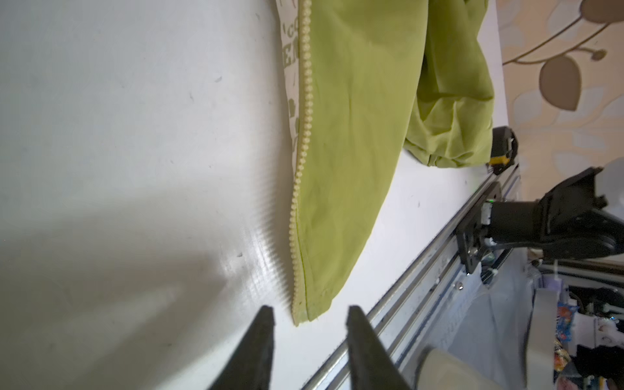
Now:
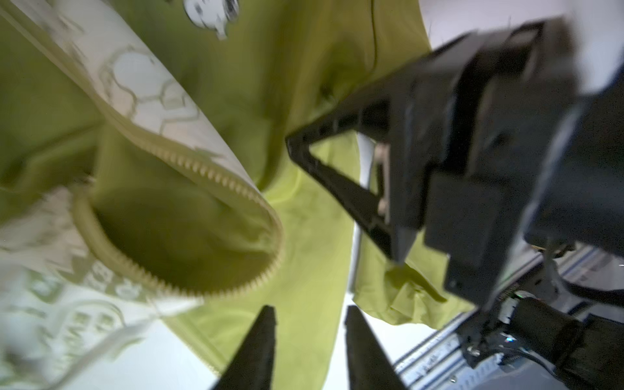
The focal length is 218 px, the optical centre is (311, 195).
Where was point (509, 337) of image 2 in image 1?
[491, 241]
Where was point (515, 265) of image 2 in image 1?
[481, 179]
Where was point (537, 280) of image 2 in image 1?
[494, 195]
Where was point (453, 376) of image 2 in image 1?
[460, 283]
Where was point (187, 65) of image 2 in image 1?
out of view
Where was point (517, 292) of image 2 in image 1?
[487, 199]
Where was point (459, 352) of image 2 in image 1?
[459, 258]
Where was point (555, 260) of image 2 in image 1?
[498, 184]
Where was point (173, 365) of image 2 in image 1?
[106, 149]
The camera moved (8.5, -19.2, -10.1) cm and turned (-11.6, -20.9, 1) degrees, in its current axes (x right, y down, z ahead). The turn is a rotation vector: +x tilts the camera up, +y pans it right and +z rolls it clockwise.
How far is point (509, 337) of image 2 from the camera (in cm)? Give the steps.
Match in image 1: (491, 241)
Lens distortion: small, but non-square pixels can throw off triangulation
Estimated depth ≈ 32.2 cm
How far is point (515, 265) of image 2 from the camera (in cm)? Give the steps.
Match in image 1: (481, 179)
Lens distortion: small
Corrected for the turn = (481, 179) rotated by (11.6, 20.9, -1) degrees = (688, 105)
Shift in x = 688 − 515 = 173 px
Pixels from centre = 688 − 311 = 377 px
Depth = (focal length × move right − pixels from centre × move ahead) ÷ shift = (218 × 8.5 − 377 × (-10.1)) ÷ 173 = (1853 − (-3807.7)) ÷ 173 = 5660.7 ÷ 173 = 32.7 cm
